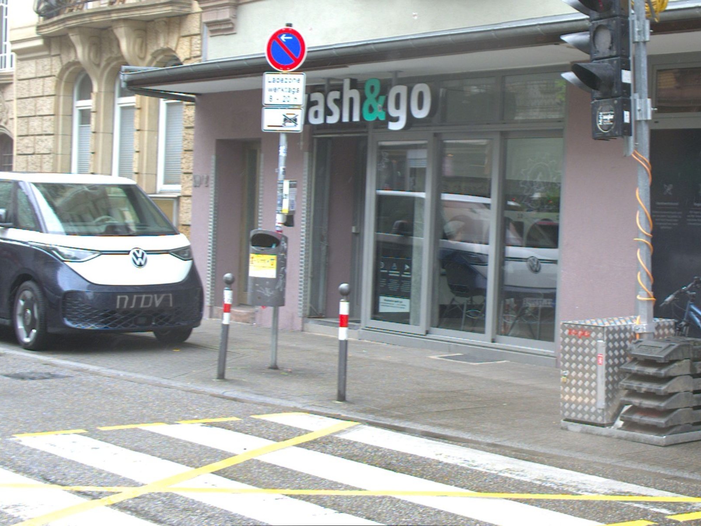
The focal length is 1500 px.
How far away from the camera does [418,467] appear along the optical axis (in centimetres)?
937

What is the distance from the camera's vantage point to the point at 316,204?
713 inches

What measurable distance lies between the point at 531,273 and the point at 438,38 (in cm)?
393

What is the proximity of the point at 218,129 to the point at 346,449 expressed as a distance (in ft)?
34.7

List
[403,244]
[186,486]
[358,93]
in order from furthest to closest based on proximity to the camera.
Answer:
[403,244] > [358,93] > [186,486]

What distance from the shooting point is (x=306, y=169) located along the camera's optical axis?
60.2 feet

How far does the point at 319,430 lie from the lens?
10.9 meters

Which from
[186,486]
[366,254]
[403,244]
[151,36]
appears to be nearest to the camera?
[186,486]

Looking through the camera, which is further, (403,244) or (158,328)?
(403,244)

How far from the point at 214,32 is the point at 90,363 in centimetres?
698

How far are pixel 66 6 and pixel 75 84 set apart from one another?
148cm

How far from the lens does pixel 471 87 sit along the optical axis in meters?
17.3

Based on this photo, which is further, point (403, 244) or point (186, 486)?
point (403, 244)

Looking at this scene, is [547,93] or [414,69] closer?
[414,69]

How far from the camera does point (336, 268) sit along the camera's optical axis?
18.3m

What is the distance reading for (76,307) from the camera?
15.5 m

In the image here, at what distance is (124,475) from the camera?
28.8ft

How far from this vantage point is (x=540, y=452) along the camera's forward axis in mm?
10143

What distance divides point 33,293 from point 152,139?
6269 mm

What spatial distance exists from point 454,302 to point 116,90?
694 cm

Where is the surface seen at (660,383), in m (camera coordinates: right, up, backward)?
(2.13, -0.82, -10.34)

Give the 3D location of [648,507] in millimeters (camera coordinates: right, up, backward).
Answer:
(1648, -1342, -8321)

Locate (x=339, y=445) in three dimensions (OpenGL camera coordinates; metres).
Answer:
(-0.08, -1.23, -10.18)
